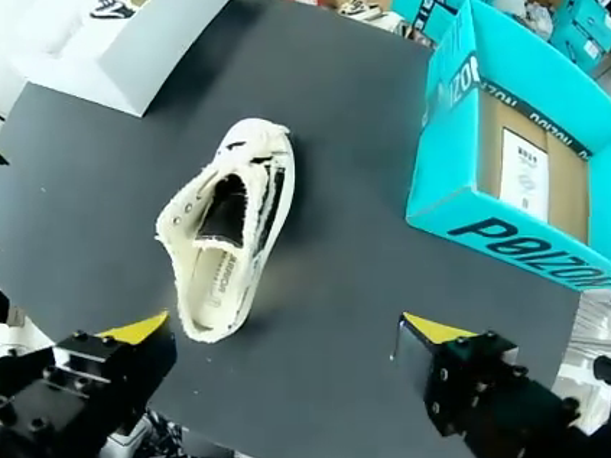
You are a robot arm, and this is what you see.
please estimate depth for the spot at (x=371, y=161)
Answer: Around 15.1 inches
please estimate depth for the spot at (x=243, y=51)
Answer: Around 16.0 inches
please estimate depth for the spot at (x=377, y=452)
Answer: Around 12.8 inches
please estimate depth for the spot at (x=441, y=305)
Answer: Around 14.1 inches
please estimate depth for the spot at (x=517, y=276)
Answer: Around 14.5 inches
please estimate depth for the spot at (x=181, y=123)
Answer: Around 15.1 inches
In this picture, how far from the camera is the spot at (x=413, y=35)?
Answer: Around 45.0 inches
